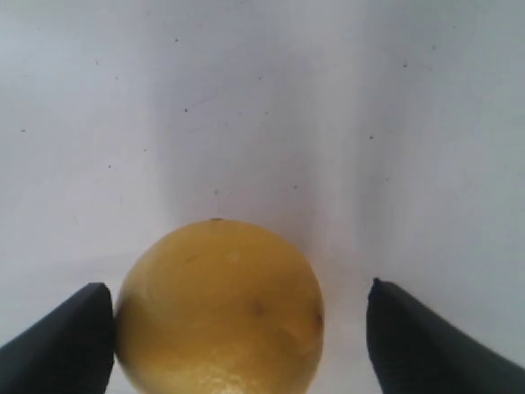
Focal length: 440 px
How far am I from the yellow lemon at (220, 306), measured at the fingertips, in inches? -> 0.8 in.
